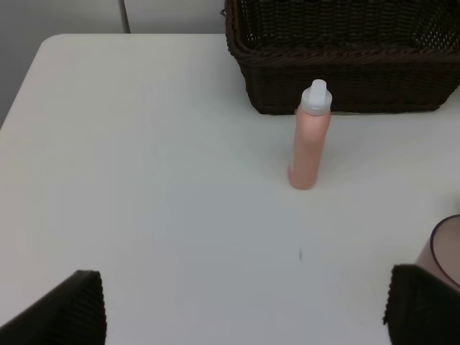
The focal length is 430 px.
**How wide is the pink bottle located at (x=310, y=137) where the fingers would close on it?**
About 3 centimeters

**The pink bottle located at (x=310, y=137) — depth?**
About 41 centimeters

